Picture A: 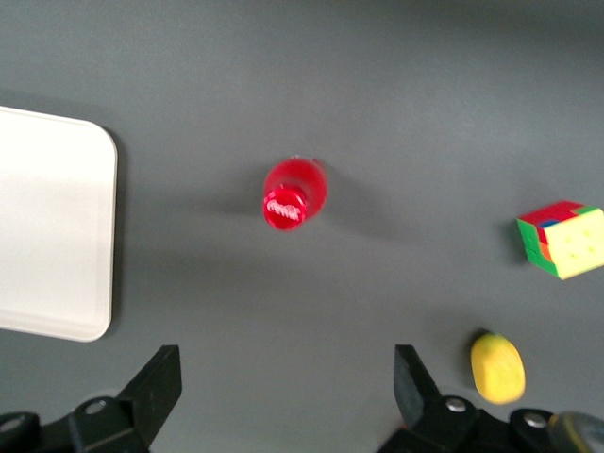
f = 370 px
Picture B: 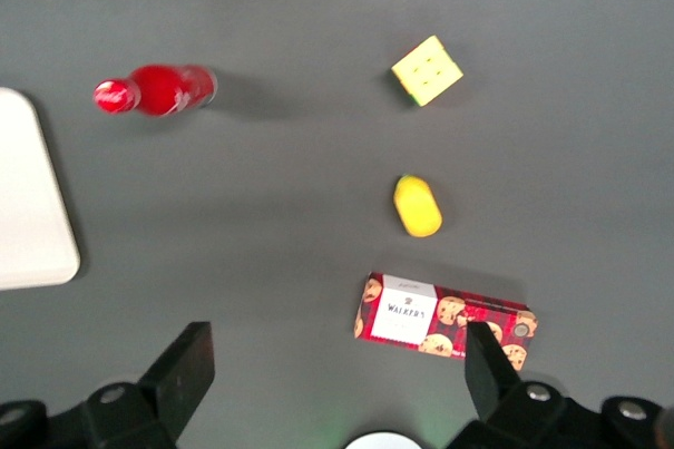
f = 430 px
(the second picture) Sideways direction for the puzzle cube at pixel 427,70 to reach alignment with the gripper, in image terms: left.
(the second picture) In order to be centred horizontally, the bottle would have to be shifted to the right.
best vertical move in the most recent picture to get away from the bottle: down
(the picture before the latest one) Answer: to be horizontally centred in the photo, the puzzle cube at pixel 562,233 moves left.
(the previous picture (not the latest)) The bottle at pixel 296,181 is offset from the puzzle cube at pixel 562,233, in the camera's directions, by 26 centimetres to the left, 4 centimetres up and 11 centimetres back.
